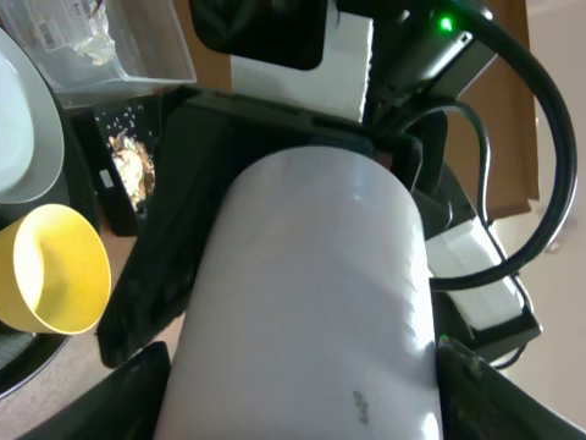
The photo places the spot at pixel [540, 72] at a depth of 12.0 cm.
Of the two, the spot at pixel [434, 183] and the spot at pixel [567, 297], the one nearest the camera is the spot at pixel [434, 183].
In this image, the depth of the spot at pixel [440, 60] is roughly 18.8 cm.
The camera is separated from the spot at pixel [76, 218] by 39.6 cm.
